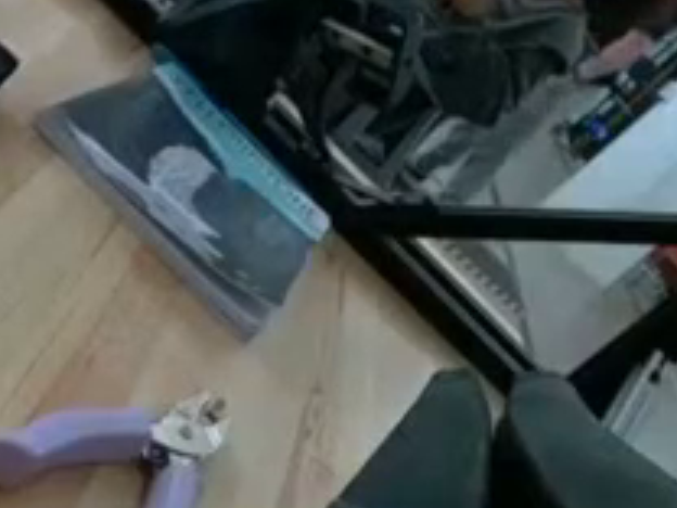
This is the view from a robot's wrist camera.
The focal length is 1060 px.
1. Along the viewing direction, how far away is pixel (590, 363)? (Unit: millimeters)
Roughly 806 mm
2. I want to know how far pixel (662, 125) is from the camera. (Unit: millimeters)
Roughly 4084 mm
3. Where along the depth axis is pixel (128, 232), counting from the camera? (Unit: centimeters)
Roughly 51.1 cm
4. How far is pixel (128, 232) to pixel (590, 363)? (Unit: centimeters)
Roughly 42.7 cm
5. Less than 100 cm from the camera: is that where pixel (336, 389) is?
Yes
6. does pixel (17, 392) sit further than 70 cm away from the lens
No
